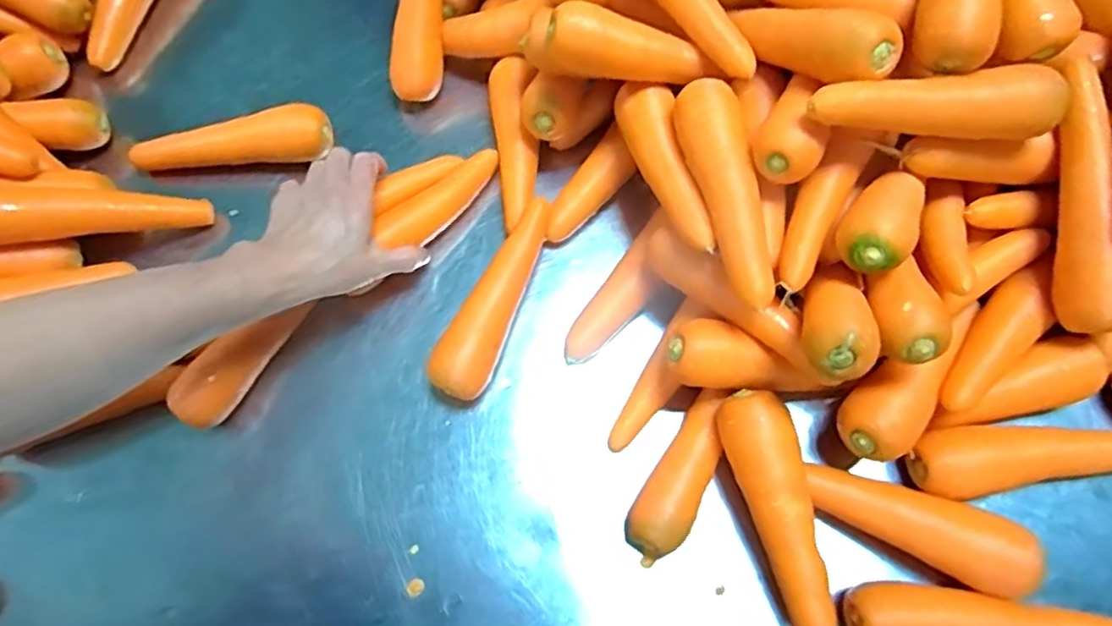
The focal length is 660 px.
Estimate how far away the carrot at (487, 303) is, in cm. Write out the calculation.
Edge pixels: (538, 196), (451, 398)
True size ≈ 17.7 cm
Apparent size = √((538 − 451)² + (398 − 196)²) = 220 px
Distance = focal length × true size / apparent size = 660 × 17.7 / 220 = 53.1 cm
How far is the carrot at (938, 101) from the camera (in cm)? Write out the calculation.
Edge pixels: (807, 114), (1070, 89)
True size ≈ 17.2 cm
Apparent size = √((1070 − 807)² + (114 − 89)²) = 264 px
Distance = focal length × true size / apparent size = 660 × 17.2 / 264 = 43.0 cm
